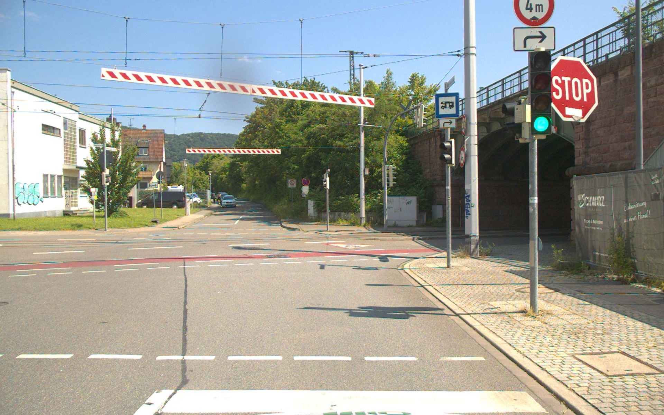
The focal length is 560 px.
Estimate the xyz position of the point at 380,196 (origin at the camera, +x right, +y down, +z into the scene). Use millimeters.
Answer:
(2842, -478, 36746)

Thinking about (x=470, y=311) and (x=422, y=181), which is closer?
(x=470, y=311)

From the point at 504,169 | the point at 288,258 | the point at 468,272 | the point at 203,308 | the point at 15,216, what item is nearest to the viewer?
the point at 203,308

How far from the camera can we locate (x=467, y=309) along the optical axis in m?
8.42

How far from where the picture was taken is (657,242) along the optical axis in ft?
31.1

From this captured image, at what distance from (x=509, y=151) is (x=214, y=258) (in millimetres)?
23023

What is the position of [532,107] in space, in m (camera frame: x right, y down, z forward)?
(2.69, -1.28, 7.72)

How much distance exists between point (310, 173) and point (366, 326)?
3417 centimetres

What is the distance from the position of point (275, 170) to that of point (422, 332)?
52.5 meters

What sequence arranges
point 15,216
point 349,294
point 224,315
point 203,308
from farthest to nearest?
point 15,216 > point 349,294 > point 203,308 > point 224,315

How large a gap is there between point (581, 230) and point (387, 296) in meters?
5.28

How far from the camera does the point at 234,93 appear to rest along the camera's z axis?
14.1 metres

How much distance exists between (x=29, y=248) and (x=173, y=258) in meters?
7.21

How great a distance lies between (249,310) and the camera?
819cm

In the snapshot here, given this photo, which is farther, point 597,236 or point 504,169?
point 504,169

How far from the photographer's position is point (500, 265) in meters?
13.7

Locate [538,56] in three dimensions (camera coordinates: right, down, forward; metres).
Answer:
(2.71, -1.90, 7.52)

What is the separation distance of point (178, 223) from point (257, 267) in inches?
949

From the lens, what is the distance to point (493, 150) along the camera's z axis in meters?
32.1

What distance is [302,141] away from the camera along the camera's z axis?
4116 cm

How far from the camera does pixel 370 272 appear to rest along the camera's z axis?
43.3 ft

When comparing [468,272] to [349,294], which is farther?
[468,272]

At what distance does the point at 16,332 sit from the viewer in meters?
6.55
